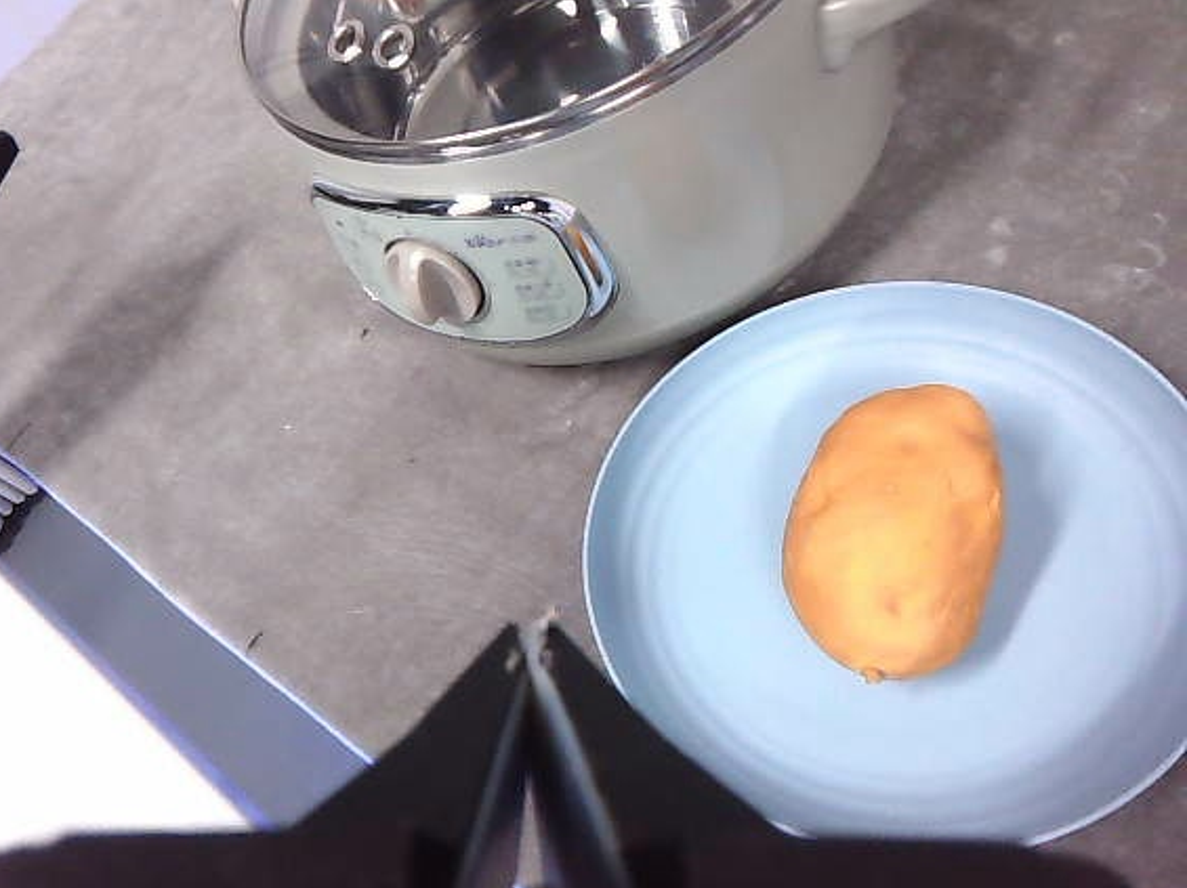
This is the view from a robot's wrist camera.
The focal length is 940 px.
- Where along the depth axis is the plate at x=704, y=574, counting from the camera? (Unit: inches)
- 13.4 inches.
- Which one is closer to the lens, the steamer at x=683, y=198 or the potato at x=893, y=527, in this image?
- The potato, it seems.
